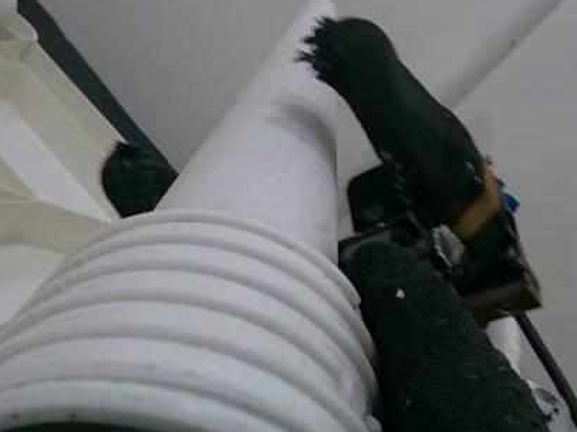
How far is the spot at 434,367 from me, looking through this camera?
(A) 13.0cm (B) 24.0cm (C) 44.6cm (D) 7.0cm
D
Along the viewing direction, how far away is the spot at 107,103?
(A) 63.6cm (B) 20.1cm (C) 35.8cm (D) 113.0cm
A
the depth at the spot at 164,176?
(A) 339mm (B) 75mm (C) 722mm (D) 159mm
D
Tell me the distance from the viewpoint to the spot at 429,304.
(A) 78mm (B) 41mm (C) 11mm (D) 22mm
A
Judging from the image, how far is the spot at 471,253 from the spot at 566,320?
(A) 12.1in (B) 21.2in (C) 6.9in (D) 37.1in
B
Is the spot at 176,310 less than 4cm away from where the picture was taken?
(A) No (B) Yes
A
